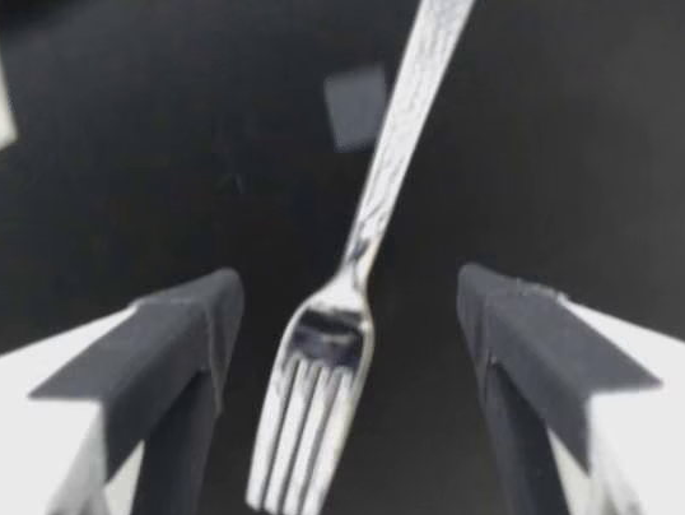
Input: How far away from the viewer does the spot at pixel (653, 13) sit?
Output: around 25.3 cm
Input: At which pixel can you see a fork, and how far away, in centimeters?
Output: (346, 318), 25.0 cm
Input: Does this frame include the tape square? Return a boolean.
Output: true
